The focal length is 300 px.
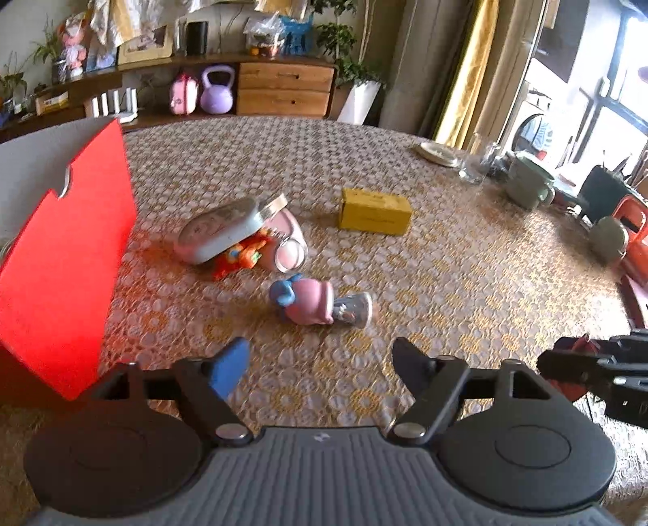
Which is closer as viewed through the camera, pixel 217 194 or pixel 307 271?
pixel 307 271

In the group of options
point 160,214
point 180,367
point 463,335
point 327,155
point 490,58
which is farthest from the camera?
point 490,58

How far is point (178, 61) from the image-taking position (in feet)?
3.724

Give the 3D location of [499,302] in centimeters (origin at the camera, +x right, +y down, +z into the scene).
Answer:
(17.5, 3.3, 26.0)

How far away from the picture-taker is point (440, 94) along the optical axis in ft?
4.522

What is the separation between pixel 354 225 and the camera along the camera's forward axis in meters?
0.292

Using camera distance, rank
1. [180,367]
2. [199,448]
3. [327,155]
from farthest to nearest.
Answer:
[327,155], [180,367], [199,448]

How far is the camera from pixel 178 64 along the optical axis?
1.115 m

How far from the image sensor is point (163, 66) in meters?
1.110

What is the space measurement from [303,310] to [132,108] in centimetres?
171.2

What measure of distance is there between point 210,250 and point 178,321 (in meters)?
0.058

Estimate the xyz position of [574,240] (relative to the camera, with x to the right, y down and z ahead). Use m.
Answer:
(0.473, -0.054, 0.416)

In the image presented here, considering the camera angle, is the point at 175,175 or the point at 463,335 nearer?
the point at 463,335

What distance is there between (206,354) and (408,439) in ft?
0.513

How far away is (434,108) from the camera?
1.449 metres

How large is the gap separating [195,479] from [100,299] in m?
0.184

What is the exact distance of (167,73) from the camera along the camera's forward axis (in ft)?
4.345

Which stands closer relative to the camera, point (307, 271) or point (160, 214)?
point (307, 271)

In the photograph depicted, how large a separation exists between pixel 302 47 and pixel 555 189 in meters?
1.614

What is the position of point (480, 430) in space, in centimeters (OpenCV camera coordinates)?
(3.4, 3.5, 5.2)

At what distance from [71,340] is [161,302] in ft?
0.269

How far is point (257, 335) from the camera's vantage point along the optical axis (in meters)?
0.197

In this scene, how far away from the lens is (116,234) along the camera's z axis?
0.676 ft
